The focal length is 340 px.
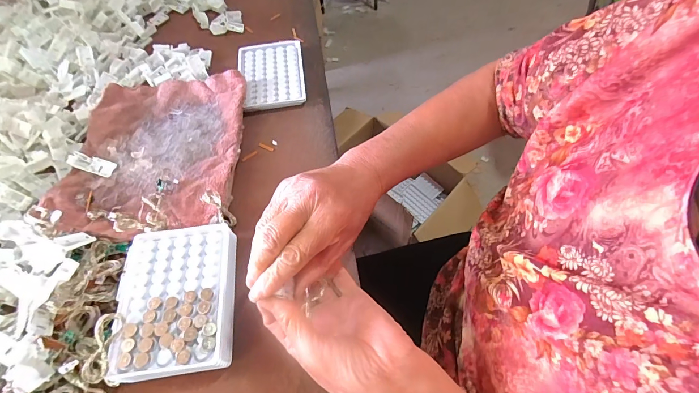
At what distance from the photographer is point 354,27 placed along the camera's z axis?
1.763 metres

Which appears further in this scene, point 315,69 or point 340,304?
point 315,69

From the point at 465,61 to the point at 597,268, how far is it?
5.465 feet

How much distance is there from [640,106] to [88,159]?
54.3 centimetres

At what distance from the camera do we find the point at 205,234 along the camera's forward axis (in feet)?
1.118

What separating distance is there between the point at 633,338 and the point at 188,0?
73.6 cm

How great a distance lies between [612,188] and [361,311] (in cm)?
18.8

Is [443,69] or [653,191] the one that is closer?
[653,191]

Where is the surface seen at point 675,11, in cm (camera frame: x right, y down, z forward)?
(17.8, -10.1, 18.4)

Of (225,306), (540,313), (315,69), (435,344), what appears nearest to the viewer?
(540,313)

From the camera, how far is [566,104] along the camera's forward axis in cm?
24.5

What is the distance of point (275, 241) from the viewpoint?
0.754ft

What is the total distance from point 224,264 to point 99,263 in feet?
0.458

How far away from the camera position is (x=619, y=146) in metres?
0.202

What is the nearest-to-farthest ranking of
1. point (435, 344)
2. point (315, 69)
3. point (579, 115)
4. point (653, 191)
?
point (653, 191)
point (579, 115)
point (435, 344)
point (315, 69)

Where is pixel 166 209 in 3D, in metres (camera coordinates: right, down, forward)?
(-0.207, 0.015, 0.382)

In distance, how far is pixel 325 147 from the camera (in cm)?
43.3

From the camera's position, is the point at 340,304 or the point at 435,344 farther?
the point at 435,344

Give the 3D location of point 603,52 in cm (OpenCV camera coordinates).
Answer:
(17.3, -9.8, 23.0)

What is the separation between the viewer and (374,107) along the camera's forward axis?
146.5 centimetres

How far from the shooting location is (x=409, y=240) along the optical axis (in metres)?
0.987

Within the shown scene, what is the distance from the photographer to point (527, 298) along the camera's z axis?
0.781 ft

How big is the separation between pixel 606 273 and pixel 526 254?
0.176ft
